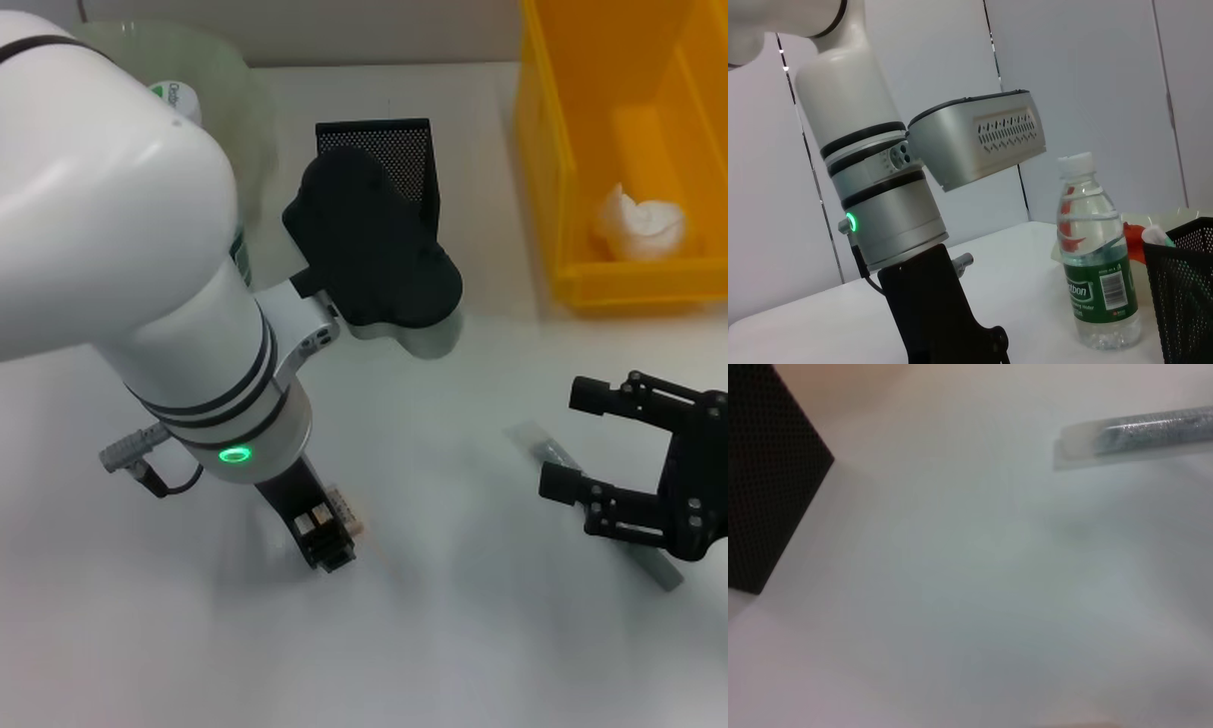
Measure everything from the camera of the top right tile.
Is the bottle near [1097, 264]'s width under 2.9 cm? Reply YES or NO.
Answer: NO
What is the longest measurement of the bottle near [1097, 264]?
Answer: 17.8 cm
